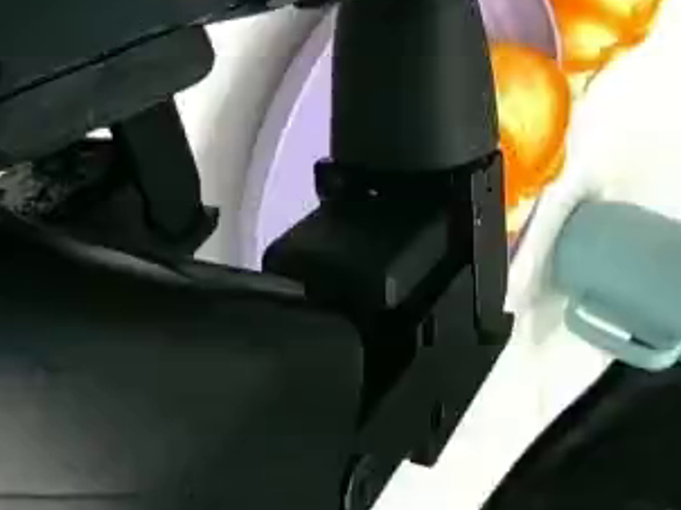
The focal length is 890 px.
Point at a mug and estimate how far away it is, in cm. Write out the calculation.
Position in the image: (648, 283)
Endpoints: (623, 361), (665, 218)
Span in pixels = √((665 − 623)² + (361 − 218)²) = 149 px
Actual span ≈ 8.6 cm
Distance from the camera = focal length × actual span ÷ span in pixels = 890 × 8.6 ÷ 149 = 51.4 cm
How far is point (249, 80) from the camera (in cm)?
29.9
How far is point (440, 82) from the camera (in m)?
0.116
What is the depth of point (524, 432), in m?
0.574
